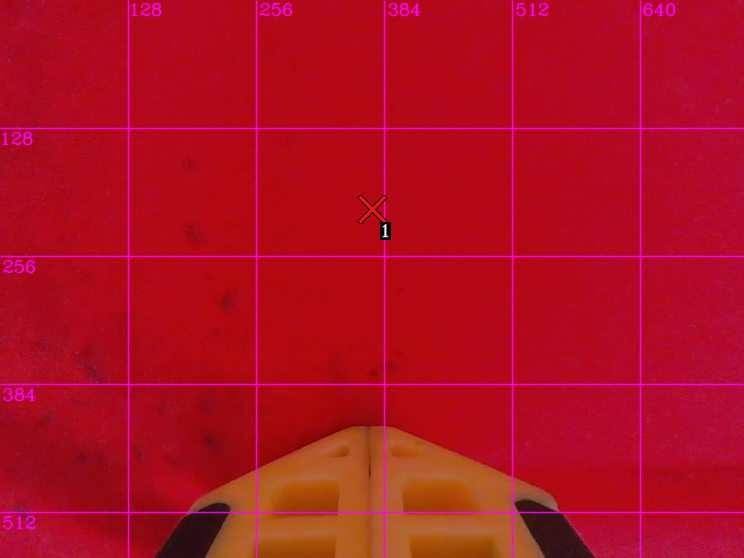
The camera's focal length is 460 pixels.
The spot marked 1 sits 4.9 cm from the gripper's fingertips.
